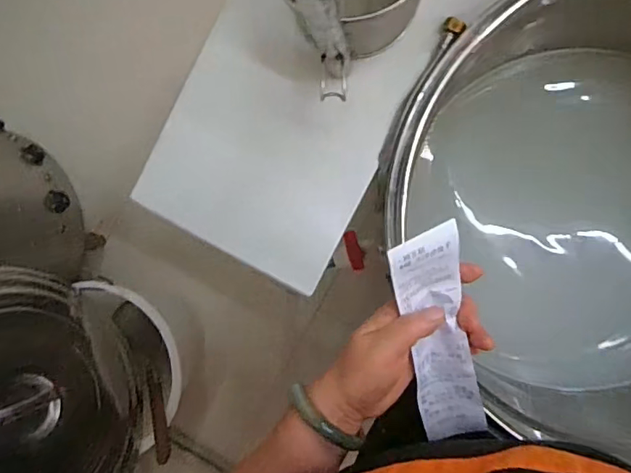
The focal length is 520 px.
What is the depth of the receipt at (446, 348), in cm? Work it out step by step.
Edge pixels: (422, 232), (456, 435)
True span ≈ 16.5 cm
Span in pixels = sqrt((456 - 422)^2 + (435 - 232)^2) = 206 px
Distance = focal length * true span / span in pixels = 520 * 16.5 / 206 = 41.7 cm
